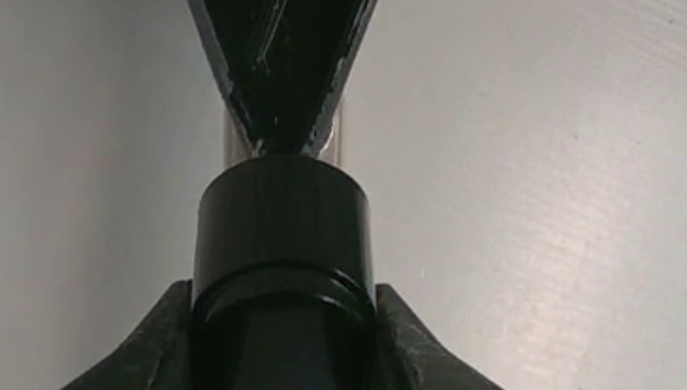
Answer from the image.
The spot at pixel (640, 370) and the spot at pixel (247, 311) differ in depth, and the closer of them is the spot at pixel (247, 311).
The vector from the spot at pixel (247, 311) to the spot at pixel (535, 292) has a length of 22 cm.
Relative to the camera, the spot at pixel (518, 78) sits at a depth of 32 cm.
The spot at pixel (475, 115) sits 31 cm from the camera.
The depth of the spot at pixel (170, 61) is 28 cm.
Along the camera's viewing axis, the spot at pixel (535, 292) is 31 cm out.
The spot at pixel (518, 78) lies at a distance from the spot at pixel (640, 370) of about 12 cm.
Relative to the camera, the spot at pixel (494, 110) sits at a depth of 31 cm.
